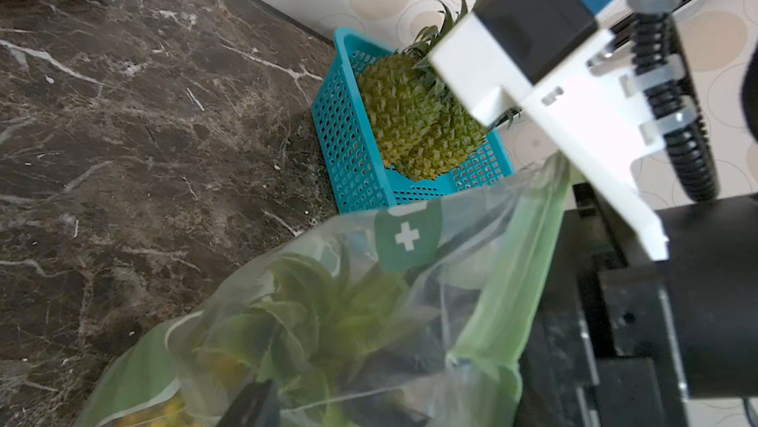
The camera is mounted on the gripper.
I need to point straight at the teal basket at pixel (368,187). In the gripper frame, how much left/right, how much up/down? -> left 18 millimeters, down 132 millimeters
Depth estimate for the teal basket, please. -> 444 millimeters
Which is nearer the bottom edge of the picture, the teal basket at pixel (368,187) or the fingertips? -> the fingertips
